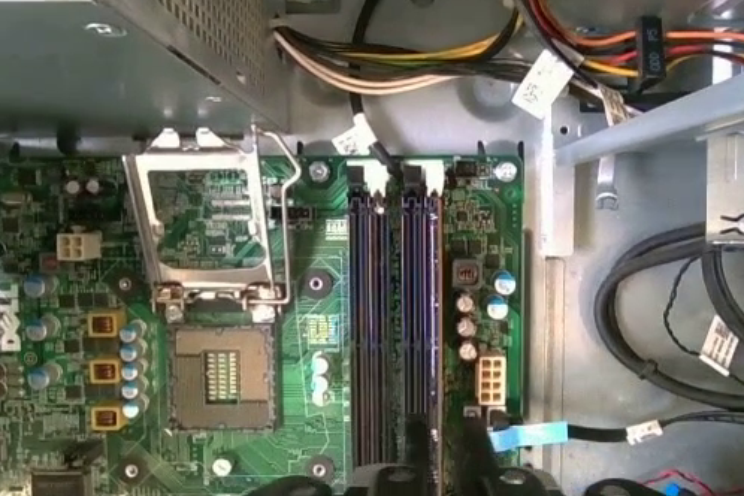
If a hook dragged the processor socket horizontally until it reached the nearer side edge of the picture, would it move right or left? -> left
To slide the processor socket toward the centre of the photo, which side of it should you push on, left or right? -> left
